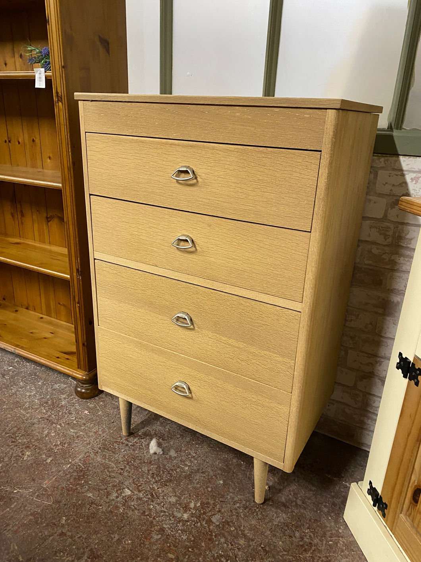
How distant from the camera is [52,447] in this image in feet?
5.11

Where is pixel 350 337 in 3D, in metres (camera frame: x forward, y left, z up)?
(1.53, -0.52, -0.21)

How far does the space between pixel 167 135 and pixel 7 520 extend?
1250mm

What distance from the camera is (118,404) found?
181 cm

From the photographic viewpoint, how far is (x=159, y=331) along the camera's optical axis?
4.35ft

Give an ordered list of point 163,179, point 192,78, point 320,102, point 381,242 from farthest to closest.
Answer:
point 192,78 → point 381,242 → point 163,179 → point 320,102

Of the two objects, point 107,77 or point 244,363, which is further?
point 107,77

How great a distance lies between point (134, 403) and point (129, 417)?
0.45 ft

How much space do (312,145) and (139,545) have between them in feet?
3.94

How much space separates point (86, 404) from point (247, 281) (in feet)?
3.60

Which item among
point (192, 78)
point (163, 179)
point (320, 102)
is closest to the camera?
point (320, 102)

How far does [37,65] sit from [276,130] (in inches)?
47.8

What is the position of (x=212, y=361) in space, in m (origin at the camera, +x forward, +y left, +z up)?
(1.25, -0.01, -0.24)

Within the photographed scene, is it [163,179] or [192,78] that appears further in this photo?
[192,78]

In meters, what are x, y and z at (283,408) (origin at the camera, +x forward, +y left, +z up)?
(1.16, -0.20, -0.36)

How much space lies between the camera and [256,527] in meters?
1.28

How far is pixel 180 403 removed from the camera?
1366 millimetres

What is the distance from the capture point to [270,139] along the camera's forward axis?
3.14 feet

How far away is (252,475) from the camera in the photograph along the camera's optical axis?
1469mm

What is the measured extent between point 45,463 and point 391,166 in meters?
1.57

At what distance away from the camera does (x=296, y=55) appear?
1435 mm

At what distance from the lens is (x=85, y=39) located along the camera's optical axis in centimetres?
149
